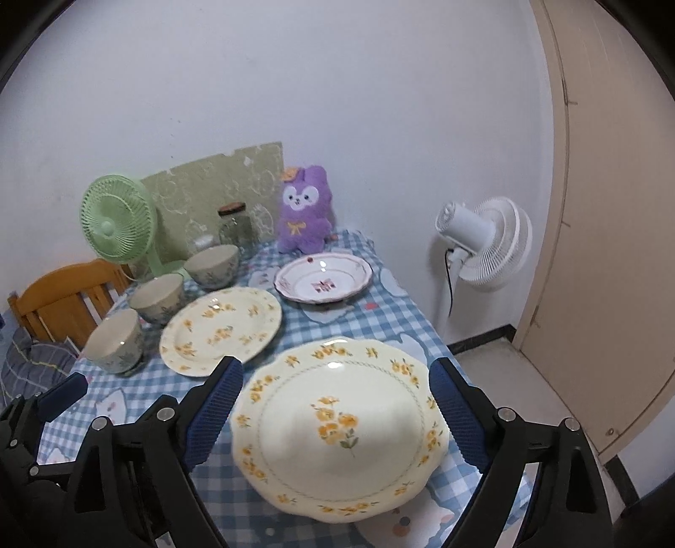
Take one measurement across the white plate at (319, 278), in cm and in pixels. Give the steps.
True size ~ 17.4 cm
Opposite edges: (275, 284), (372, 272)
Size in pixels = sqrt((372 - 275)**2 + (284 - 272)**2) = 98 px
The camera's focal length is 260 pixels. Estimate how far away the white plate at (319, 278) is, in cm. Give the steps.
Distance from the camera = focal length * true size / size in pixels = 260 * 17.4 / 98 = 46.2 cm
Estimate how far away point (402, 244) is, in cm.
80.8
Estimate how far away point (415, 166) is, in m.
0.68
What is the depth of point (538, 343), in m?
0.98
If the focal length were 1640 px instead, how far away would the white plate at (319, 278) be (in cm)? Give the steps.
Distance from the camera = focal length * true size / size in pixels = 1640 * 17.4 / 98 = 291.2 cm
